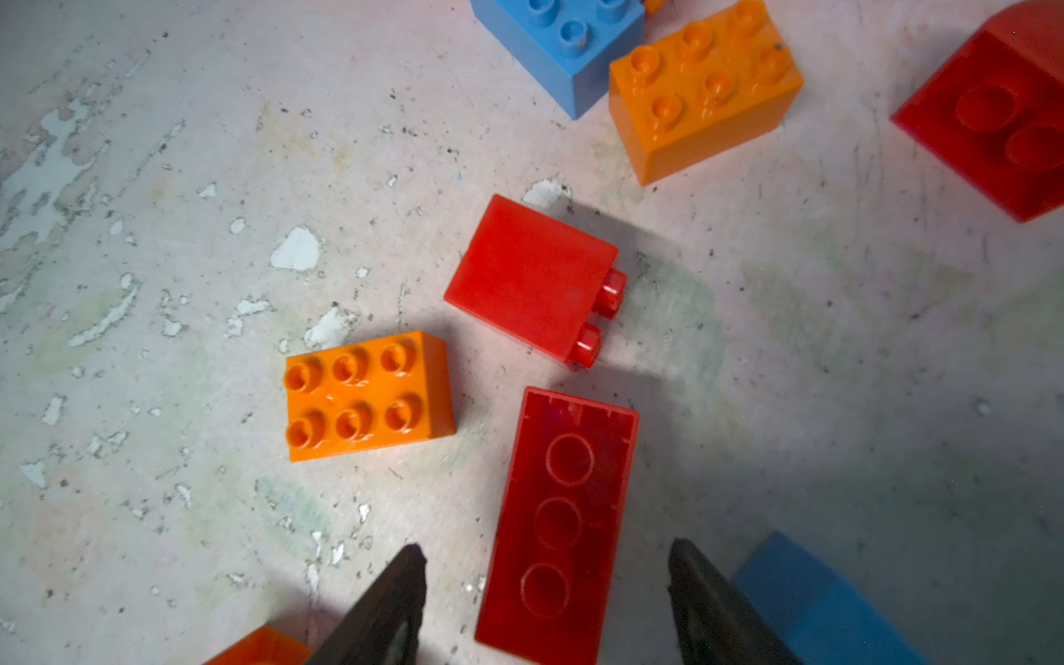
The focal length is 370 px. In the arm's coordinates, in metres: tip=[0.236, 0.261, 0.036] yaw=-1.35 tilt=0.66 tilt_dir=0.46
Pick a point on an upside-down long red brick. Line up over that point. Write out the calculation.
Upside-down long red brick: pixel (559, 506)
Going straight down, the gripper lands at: (543, 550)
Gap right in the image ≈ 0.004 m
Gap up in the image ≈ 0.010 m
Image right, in the arm's axes = (cos(yaw), sin(yaw)) = (cos(-1.35), sin(-1.35)) = (0.219, -0.976)
Image up, in the arm's axes = (-sin(yaw), cos(yaw)) = (0.976, 0.219)
Move = gap right × image right + gap up × image up = 0.004 × (0.219, -0.976) + 0.010 × (0.976, 0.219) = (0.011, -0.002) m
New position = tip + move = (0.236, 0.261) + (0.011, -0.002) = (0.247, 0.259) m
Length of the move = √(0.011² + (-0.002)²) = 0.011 m
Lined up already (within 0.02 m)? 0.011 < 0.02, so yes
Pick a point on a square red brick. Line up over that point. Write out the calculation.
Square red brick: pixel (530, 282)
Going straight down, the gripper lands at: (543, 550)
Gap right in the image ≈ -0.002 m
Gap up in the image ≈ 0.066 m
Image right, in the arm's axes = (cos(yaw), sin(yaw)) = (cos(-1.35), sin(-1.35)) = (0.219, -0.976)
Image up, in the arm's axes = (-sin(yaw), cos(yaw)) = (0.976, 0.219)
Move = gap right × image right + gap up × image up = -0.002 × (0.219, -0.976) + 0.066 × (0.976, 0.219) = (0.064, 0.016) m
New position = tip + move = (0.236, 0.261) + (0.064, 0.016) = (0.300, 0.277) m
Length of the move = √(0.064² + 0.016²) = 0.066 m
Lined up already (within 0.02 m)? 0.066 ≥ 0.02, so no
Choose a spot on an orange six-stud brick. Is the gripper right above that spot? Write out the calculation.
Orange six-stud brick: pixel (367, 393)
Going straight down, the gripper lands at: (543, 550)
Gap right in the image ≈ -0.056 m
Gap up in the image ≈ 0.039 m
Image right, in the arm's axes = (cos(yaw), sin(yaw)) = (cos(-1.35), sin(-1.35)) = (0.219, -0.976)
Image up, in the arm's axes = (-sin(yaw), cos(yaw)) = (0.976, 0.219)
Move = gap right × image right + gap up × image up = -0.056 × (0.219, -0.976) + 0.039 × (0.976, 0.219) = (0.026, 0.063) m
New position = tip + move = (0.236, 0.261) + (0.026, 0.063) = (0.262, 0.324) m
Length of the move = √(0.026² + 0.063²) = 0.068 m
Lined up (within 0.02 m)? 0.068 ≥ 0.02, so no
